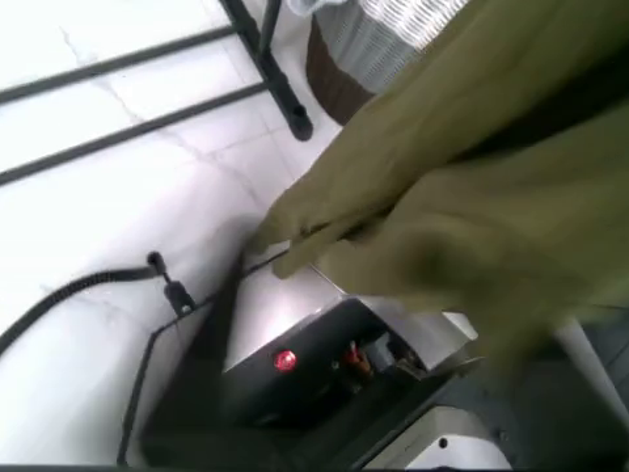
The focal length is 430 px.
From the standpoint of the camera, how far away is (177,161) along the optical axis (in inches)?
32.69

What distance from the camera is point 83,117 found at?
803mm

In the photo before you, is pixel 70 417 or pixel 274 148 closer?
pixel 70 417

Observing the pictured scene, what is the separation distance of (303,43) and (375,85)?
28.7 cm

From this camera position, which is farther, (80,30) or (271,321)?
(80,30)

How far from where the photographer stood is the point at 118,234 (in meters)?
0.772

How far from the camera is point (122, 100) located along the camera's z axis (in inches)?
32.68

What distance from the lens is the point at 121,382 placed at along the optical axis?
71.9cm

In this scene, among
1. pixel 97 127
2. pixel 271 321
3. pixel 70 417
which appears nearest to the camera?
pixel 271 321

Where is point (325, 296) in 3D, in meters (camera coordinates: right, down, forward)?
(0.016, 0.084, 0.589)

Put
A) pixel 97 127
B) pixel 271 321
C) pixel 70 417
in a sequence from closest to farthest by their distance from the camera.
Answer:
pixel 271 321
pixel 70 417
pixel 97 127

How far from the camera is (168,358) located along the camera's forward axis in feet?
2.454

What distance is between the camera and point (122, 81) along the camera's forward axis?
83.8 cm

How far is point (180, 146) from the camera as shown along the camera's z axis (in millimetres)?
838

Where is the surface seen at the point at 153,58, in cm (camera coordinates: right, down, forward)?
(-32.4, -35.9, 86.3)

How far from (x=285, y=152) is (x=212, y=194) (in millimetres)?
176

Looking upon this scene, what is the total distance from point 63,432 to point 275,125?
67.3 cm

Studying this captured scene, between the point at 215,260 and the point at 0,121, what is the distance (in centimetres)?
45.4

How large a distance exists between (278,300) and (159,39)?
0.641 metres

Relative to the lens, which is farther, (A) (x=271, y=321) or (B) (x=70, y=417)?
(B) (x=70, y=417)

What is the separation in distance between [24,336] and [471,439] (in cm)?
70.6

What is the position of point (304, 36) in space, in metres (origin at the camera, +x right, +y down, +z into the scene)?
(-0.021, -0.450, 0.959)

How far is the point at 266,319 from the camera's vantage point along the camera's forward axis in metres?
0.562
